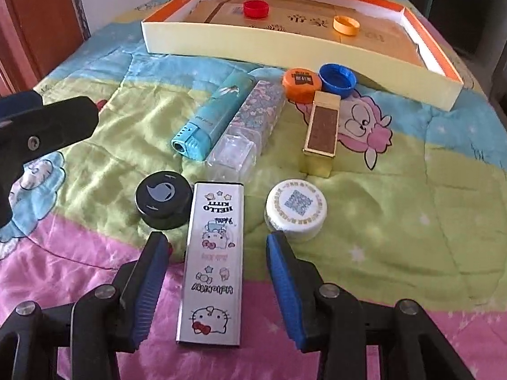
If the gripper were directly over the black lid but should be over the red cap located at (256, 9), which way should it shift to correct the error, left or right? right
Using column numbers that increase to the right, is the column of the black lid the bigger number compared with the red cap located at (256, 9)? no
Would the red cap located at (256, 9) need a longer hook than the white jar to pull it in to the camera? yes
